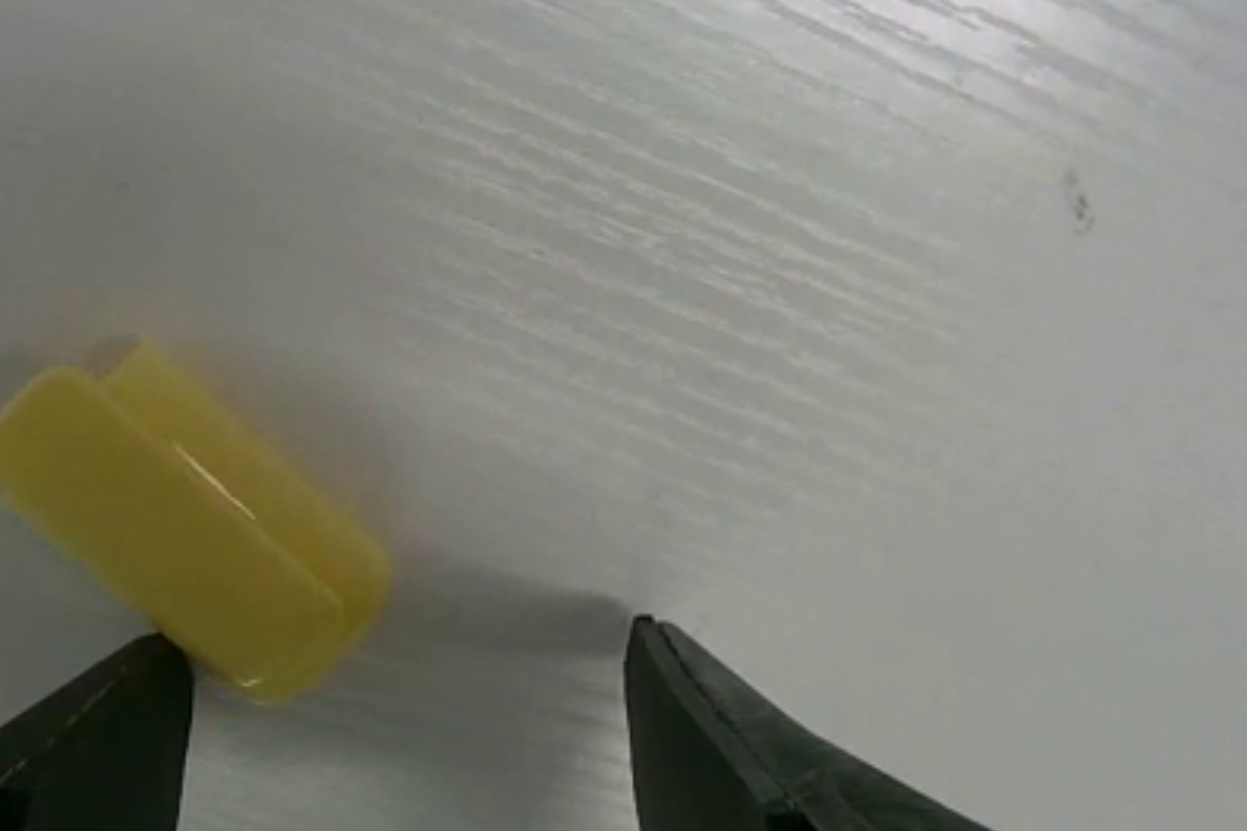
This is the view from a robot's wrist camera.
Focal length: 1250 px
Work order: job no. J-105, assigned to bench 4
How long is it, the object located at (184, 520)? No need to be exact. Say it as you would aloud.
Five centimetres
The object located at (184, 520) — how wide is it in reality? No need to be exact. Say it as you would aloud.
Two centimetres
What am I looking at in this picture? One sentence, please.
A glossy yellow object with rounded edges sits on a pale surface with a wood-grain texture, beside the dark tips of a gripper.
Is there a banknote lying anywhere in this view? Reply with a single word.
No
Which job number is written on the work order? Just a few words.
Job no. J-105
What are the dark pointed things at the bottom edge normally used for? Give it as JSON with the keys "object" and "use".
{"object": "gripper fingers", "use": "grasping and holding objects"}
